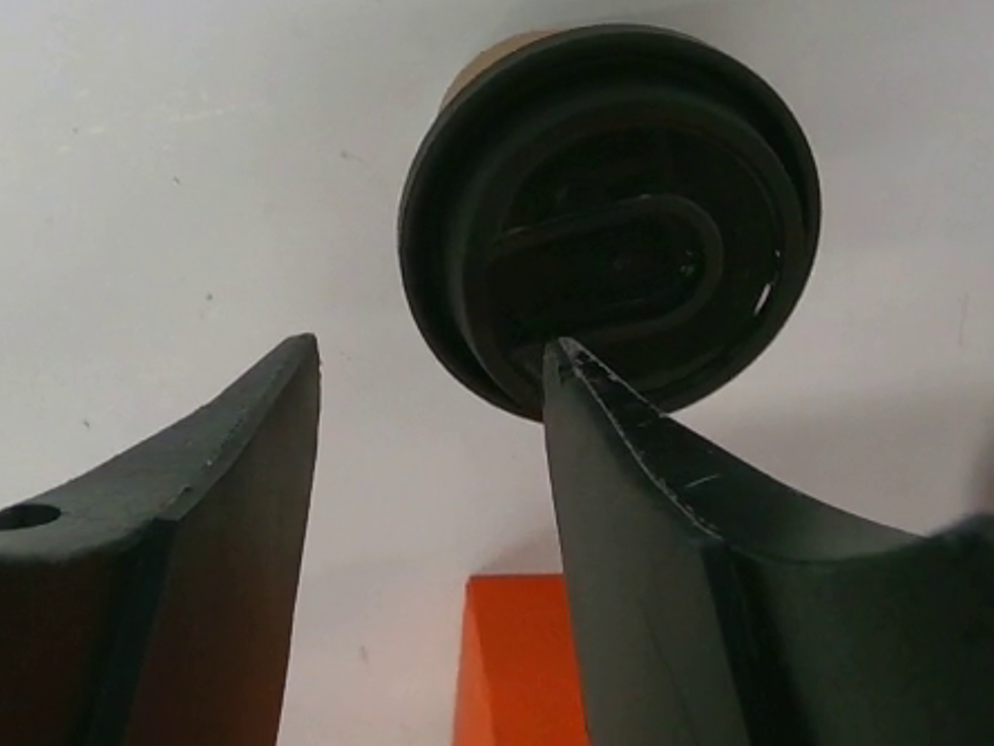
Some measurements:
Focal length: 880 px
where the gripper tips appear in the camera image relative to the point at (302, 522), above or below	above
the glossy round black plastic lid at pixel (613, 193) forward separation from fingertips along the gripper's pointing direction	34 mm
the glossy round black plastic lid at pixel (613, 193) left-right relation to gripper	right
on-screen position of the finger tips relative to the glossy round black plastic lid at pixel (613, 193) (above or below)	below
